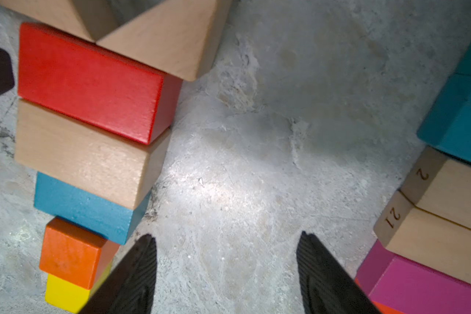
Relative to the gripper, where exactly is the yellow cube @ (68,296): left/right, above/below, ahead/behind in cm? A rough figure will do. Number only. Count right and down and forward as positive.
Answer: [-8, 5, 2]
I need to point straight at the teal block @ (61,200). How much left/right, how much up/down in cm? A rough figure will do. Number only. Count right and down as positive.
Answer: [-8, 0]
distance left right from fingers to the orange cube @ (76,252) in cm? A rough figure will do. Number only. Positive means right.
Answer: -7
Project the fingertip-to-teal block @ (61,200) vector onto the approach axis: how long is it in cm? A rough figure will do. Number only.
Answer: 3
